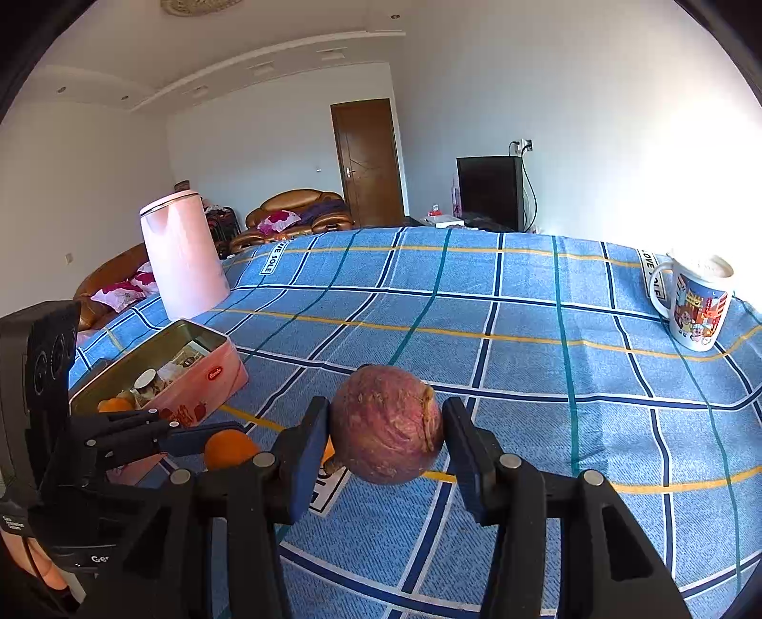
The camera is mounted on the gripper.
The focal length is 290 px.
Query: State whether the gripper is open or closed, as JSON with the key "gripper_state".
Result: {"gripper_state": "open"}
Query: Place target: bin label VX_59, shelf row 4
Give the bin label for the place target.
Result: VX_59
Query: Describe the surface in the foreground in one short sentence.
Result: It is covered with a blue checked cloth.
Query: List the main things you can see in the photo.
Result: round reddish fruit, mug, pink container, tin box, TV, sofas, door
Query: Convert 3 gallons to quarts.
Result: 12 quarts
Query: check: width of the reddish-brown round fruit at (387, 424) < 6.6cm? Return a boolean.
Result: true
